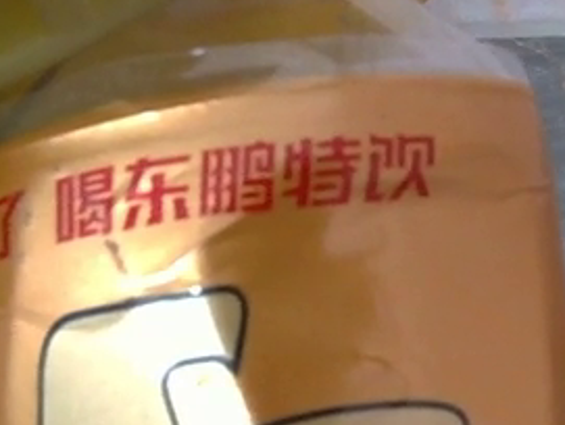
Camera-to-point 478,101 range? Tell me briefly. The camera is separated from point 478,101 by 2.5in.
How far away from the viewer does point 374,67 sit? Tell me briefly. The estimated depth of point 374,67 from the camera is 2.5in.
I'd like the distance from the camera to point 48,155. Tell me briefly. Point 48,155 lies at roughly 2.6in from the camera.
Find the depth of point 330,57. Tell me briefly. The depth of point 330,57 is 2.6in.
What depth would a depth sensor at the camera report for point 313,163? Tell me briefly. The distance between the lens and point 313,163 is 2.4in.
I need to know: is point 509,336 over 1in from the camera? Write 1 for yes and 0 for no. 1
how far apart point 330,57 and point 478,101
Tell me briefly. The distance separating point 330,57 and point 478,101 is roughly 0.5in.
